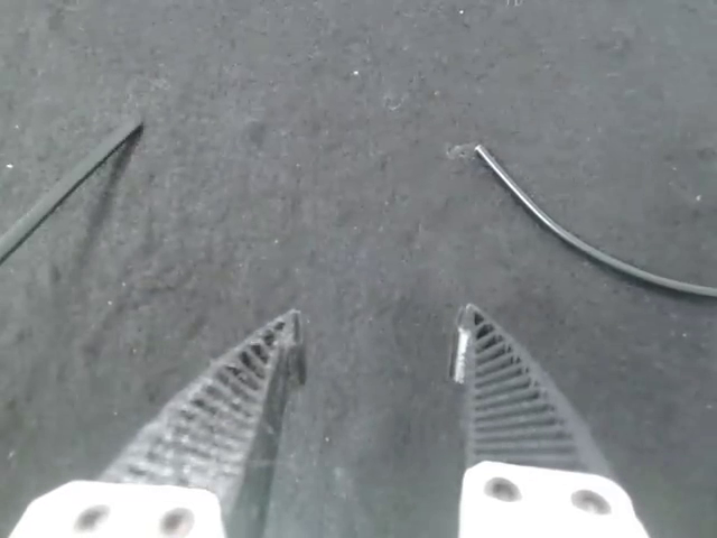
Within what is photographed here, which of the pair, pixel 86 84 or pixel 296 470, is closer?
pixel 296 470

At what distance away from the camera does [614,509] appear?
0.242ft

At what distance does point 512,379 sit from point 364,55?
0.138 m

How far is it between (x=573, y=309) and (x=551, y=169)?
48mm

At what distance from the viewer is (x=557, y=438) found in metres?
0.089

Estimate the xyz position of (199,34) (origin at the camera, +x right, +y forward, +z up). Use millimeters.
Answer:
(-60, 201, 89)

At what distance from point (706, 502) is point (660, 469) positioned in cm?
1.5

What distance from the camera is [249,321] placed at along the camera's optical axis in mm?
167

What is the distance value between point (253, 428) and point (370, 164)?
112mm

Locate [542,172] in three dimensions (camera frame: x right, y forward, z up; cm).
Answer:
(6.5, 17.4, 3.0)

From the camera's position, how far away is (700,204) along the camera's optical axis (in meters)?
0.166

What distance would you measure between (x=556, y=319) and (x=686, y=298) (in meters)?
0.040

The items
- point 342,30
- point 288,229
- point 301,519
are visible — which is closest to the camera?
point 301,519

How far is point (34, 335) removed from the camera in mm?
171

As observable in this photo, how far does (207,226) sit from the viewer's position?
0.178 metres

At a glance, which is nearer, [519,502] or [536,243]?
[519,502]

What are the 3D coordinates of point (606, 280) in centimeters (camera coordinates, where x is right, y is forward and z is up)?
(8.1, 16.2, -0.6)

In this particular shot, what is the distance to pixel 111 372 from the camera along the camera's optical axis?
16.6 cm

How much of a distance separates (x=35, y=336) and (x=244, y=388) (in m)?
0.110

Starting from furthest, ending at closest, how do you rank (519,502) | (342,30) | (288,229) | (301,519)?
(342,30)
(288,229)
(301,519)
(519,502)

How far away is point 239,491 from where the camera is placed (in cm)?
7.9

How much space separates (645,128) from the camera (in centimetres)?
17.5
